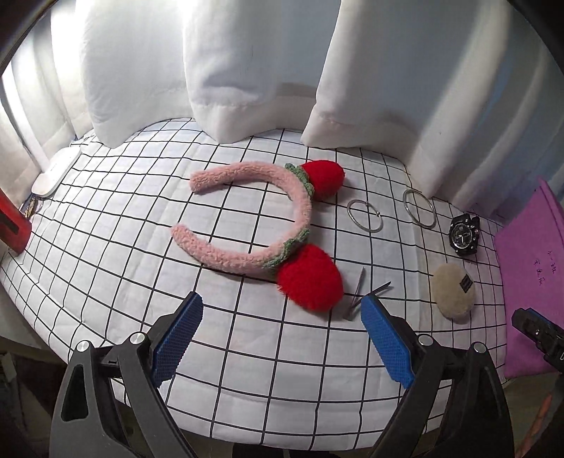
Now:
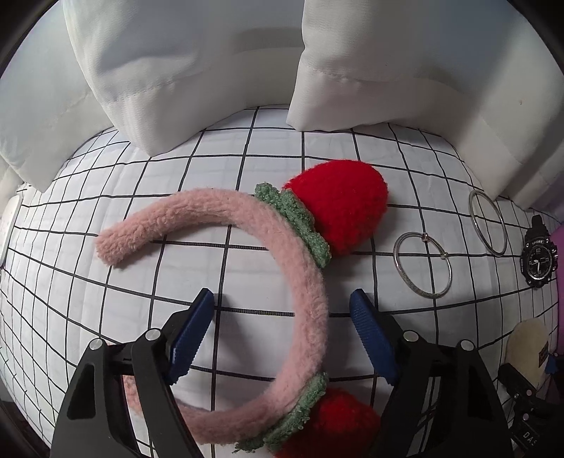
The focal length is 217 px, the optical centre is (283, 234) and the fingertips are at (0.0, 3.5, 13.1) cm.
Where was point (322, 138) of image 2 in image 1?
[317, 151]
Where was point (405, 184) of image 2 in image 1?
[360, 179]
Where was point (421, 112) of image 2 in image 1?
[381, 142]
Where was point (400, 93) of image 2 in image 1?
[365, 130]
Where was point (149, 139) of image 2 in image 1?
[222, 133]
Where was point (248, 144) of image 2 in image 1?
[278, 148]
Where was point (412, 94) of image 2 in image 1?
[374, 131]
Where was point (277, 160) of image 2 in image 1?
[293, 159]
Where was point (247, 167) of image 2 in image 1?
[277, 159]
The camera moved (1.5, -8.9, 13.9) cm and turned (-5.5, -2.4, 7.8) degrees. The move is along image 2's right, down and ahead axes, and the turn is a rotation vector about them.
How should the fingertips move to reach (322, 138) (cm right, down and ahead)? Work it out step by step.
In image 1: (317, 151)
Lens distortion: too large to triangulate
Depth ≈ 17.6 cm
Right of the camera ≈ 3.4 cm
Down from the camera ≈ -8.5 cm
From the fingertips = (right, down, depth) - fingertips = (3.4, -8.5, 17.6) - (0.0, 3.5, 13.1) = (3.4, -12.0, 4.5) cm
Between the fingers? no
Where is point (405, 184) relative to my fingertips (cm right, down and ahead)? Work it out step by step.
In image 1: (360, 179)
Lens distortion: too large to triangulate
Depth ≈ 15.7 cm
Right of the camera ≈ 10.2 cm
Down from the camera ≈ -4.2 cm
From the fingertips = (right, down, depth) - fingertips = (10.2, -4.2, 15.7) - (0.0, 3.5, 13.1) = (10.2, -7.7, 2.6) cm
Between the fingers? no
